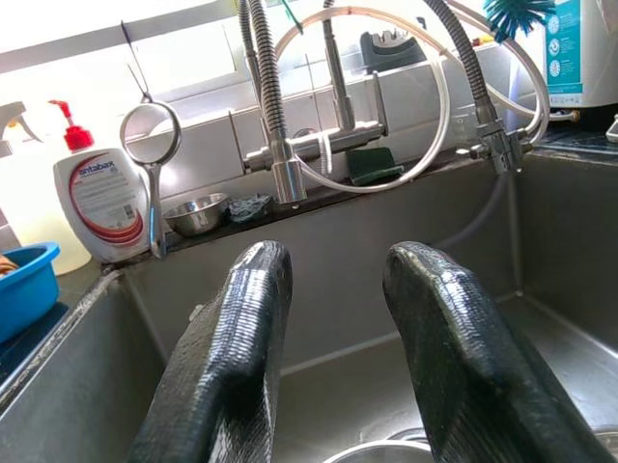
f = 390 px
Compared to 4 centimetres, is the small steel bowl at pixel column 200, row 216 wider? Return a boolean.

true

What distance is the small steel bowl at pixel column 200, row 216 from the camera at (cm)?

46.4 centimetres

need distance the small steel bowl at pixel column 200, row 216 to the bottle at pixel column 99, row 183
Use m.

0.117 metres

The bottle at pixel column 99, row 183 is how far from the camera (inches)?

17.2 inches

